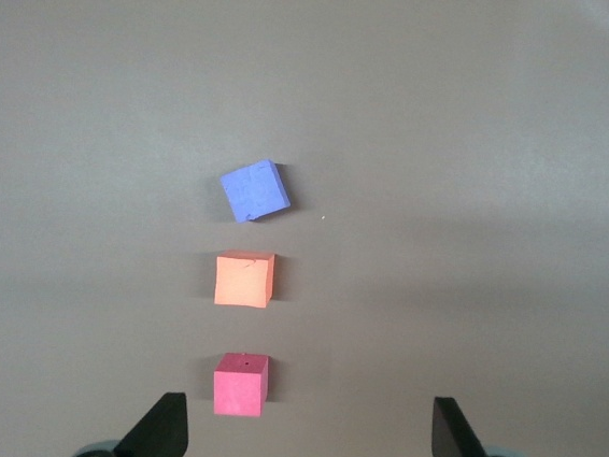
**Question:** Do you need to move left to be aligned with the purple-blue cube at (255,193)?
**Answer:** Yes

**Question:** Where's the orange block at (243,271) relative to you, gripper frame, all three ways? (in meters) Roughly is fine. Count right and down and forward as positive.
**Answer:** [-0.10, -0.02, +0.34]

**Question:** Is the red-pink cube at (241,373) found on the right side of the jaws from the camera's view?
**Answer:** No

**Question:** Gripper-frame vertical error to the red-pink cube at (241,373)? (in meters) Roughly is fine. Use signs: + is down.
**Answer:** +0.11

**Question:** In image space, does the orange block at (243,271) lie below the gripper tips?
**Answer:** No

